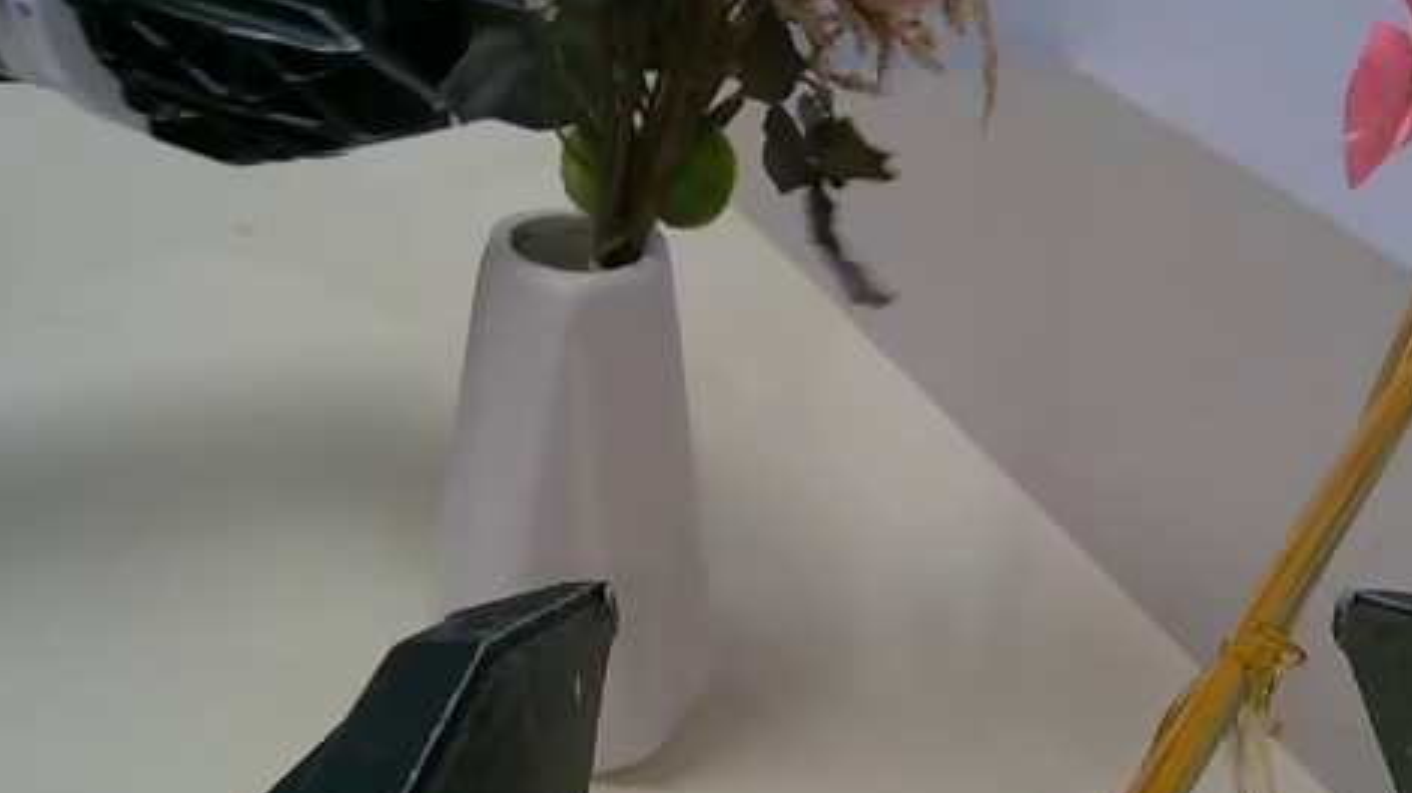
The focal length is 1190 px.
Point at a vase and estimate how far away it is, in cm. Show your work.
Position in the image: (572, 464)
Opposite edges: (445, 501), (696, 483)
Apparent size = √((696 − 445)² + (501 − 483)²) = 252 px
Real size ≈ 6.6 cm
Distance from the camera = focal length × real size ÷ apparent size = 1190 × 6.6 ÷ 252 = 31.2 cm
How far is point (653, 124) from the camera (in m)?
0.249
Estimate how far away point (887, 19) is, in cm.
22.8
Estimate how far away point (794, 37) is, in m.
0.250
